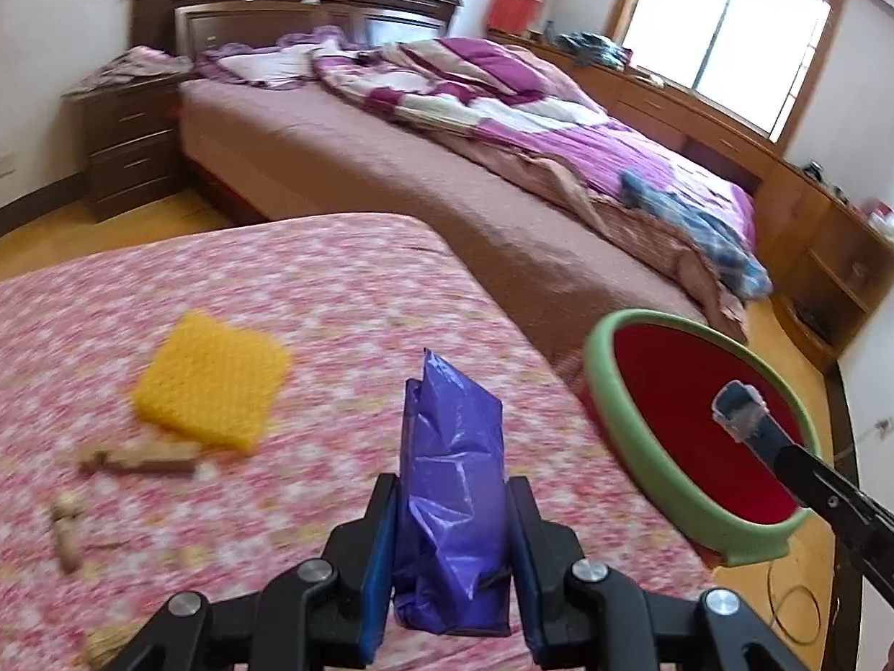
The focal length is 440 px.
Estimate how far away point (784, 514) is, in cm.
27.7
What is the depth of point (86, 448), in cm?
17.5
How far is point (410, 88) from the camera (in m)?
1.28
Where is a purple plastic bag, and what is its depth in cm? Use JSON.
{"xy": [449, 576], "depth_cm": 9.0}
